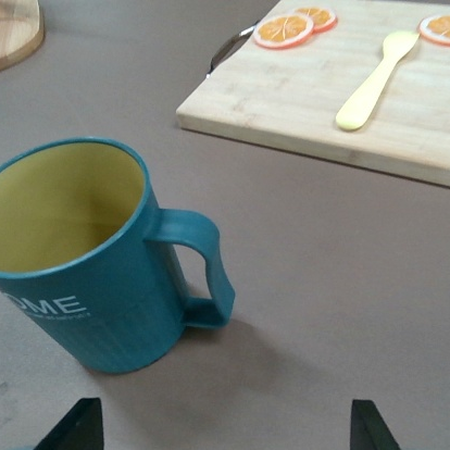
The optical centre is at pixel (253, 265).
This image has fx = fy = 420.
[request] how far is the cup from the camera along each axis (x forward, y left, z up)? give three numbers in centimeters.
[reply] 23.4, 10.4, 2.0
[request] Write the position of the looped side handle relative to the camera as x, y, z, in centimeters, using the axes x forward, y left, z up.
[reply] 17.8, 2.6, 1.5
